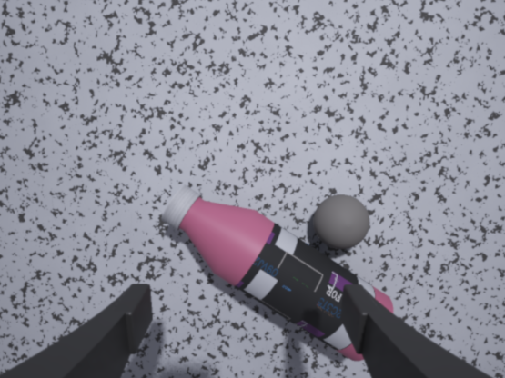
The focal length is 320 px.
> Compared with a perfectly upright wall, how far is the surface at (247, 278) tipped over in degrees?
64
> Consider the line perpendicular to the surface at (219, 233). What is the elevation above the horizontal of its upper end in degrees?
66
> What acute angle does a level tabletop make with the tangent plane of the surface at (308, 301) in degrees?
3
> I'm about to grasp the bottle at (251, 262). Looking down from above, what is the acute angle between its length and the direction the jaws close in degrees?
32
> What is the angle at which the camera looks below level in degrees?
88
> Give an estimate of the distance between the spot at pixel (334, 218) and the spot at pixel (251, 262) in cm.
6
